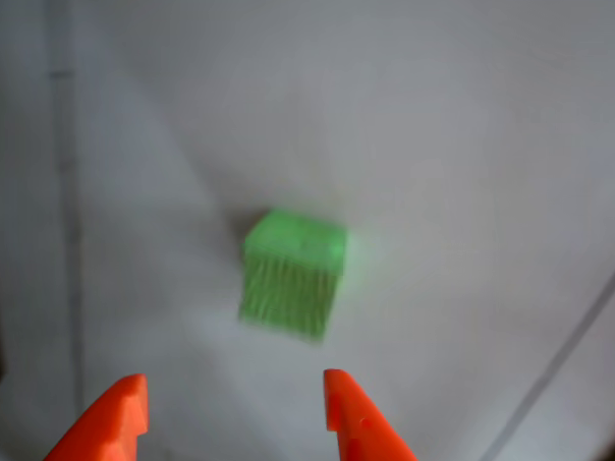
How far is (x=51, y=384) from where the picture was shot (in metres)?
0.203

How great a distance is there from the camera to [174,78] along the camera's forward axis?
0.134 meters

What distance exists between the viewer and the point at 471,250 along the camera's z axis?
0.454 feet

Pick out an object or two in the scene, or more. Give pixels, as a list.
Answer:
- green block (290,272)

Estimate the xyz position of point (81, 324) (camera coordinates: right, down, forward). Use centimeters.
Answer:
(-11.7, 4.9, 18.4)

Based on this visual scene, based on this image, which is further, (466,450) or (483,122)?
(466,450)

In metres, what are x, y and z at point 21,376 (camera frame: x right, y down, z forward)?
(-0.166, 0.085, 0.204)

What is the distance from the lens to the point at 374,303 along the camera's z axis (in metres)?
0.153

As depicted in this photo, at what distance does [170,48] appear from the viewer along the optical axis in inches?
5.15

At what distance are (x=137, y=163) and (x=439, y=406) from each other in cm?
17.4

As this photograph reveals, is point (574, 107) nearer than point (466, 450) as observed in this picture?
Yes

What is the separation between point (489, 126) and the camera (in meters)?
0.123

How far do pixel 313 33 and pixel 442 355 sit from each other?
0.460ft

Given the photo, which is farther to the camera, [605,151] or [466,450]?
[466,450]

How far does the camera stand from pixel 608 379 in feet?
0.486

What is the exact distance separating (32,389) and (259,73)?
22.3cm

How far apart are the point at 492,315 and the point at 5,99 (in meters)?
0.223

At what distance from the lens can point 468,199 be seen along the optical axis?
13.2 centimetres
